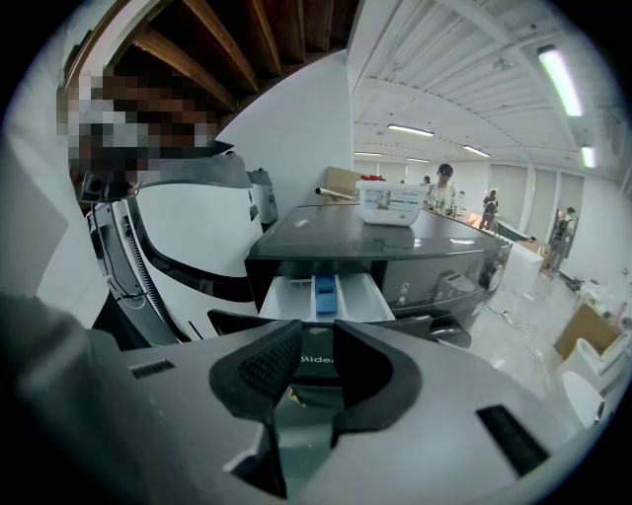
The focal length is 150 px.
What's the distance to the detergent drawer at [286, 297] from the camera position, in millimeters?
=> approximately 203mm
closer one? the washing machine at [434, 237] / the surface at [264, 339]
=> the surface at [264, 339]
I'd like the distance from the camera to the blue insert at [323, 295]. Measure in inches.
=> approximately 8in
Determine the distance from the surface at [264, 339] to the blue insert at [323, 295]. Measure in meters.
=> approximately 0.13m
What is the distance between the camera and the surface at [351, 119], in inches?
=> approximately 47in
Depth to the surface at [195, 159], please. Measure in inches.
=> approximately 12in
